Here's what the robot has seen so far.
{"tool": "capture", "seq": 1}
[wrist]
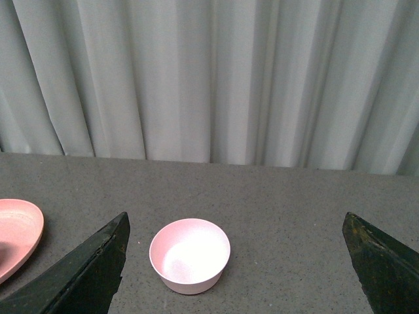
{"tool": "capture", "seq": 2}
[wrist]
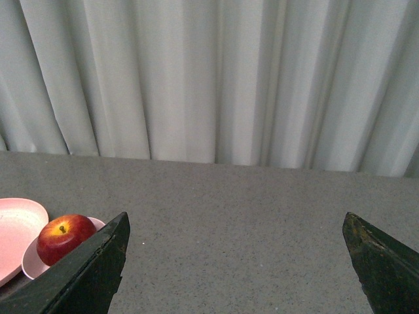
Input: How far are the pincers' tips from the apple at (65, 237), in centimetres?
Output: 32.8 centimetres
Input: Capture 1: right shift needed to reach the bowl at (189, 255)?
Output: no
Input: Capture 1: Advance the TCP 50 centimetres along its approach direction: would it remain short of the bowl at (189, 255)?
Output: no
